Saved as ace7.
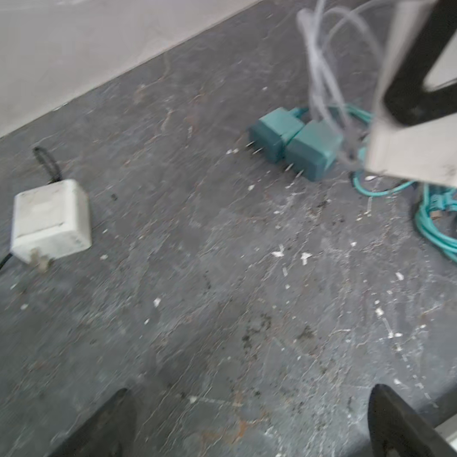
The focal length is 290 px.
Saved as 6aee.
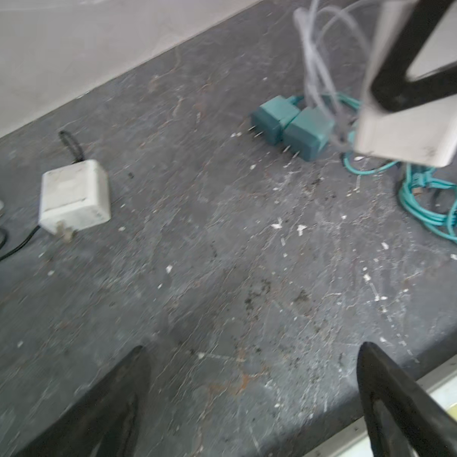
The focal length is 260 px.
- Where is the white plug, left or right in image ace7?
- Left.
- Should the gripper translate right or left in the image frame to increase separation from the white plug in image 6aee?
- Right.
